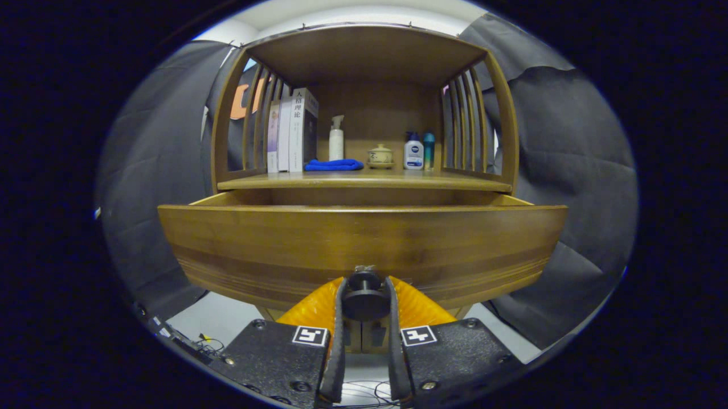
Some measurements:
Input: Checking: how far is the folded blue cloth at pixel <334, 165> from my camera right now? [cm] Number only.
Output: 44.7
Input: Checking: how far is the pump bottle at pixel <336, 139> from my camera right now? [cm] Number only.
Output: 52.0
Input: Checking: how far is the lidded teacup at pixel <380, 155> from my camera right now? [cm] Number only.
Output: 49.9
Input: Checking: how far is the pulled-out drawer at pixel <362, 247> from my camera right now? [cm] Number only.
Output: 13.6
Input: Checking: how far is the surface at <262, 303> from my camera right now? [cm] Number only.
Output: 14.9
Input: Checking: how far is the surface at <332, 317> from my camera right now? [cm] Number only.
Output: 8.1
